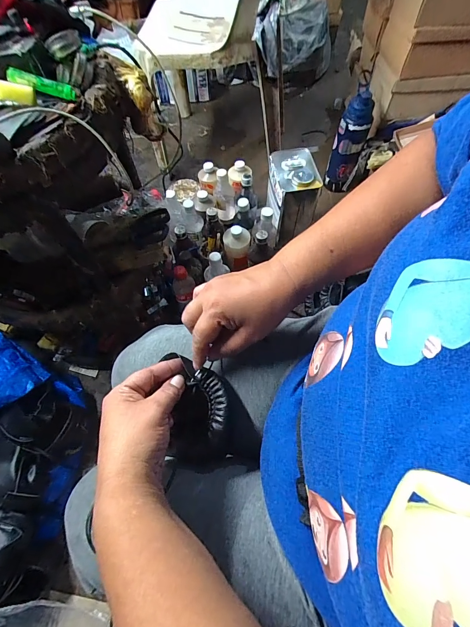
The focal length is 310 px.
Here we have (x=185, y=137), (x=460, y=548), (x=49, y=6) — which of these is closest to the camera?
(x=460, y=548)

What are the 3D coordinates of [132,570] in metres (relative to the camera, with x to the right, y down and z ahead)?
(-0.061, 0.152, 0.181)

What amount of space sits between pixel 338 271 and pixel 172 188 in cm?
84.6

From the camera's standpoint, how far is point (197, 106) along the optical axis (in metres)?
1.325

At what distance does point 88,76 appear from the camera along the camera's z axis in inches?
15.53

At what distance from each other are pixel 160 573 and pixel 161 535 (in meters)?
0.021

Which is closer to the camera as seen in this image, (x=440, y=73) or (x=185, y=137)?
(x=440, y=73)

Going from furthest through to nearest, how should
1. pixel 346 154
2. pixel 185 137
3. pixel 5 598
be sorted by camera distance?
pixel 185 137
pixel 346 154
pixel 5 598

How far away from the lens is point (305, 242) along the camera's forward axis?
0.297 m

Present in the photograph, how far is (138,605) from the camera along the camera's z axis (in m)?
0.170

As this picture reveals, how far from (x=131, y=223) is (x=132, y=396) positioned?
1.342 feet

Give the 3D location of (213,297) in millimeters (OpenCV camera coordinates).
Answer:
(-20, -15, 285)

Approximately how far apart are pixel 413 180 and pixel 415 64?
0.786 metres

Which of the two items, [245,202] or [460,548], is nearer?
[460,548]

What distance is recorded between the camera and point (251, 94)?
4.443ft

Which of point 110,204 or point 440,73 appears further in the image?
point 440,73

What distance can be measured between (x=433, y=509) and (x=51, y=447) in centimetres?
70.3

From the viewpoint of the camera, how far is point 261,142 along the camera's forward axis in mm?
1268

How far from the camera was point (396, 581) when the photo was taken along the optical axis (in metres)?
0.117

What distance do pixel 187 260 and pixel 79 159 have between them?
394 millimetres

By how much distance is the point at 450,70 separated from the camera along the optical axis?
31.64 inches

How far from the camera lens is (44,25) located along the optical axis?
40.8cm

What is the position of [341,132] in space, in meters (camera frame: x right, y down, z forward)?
(0.314, -0.535, 0.905)
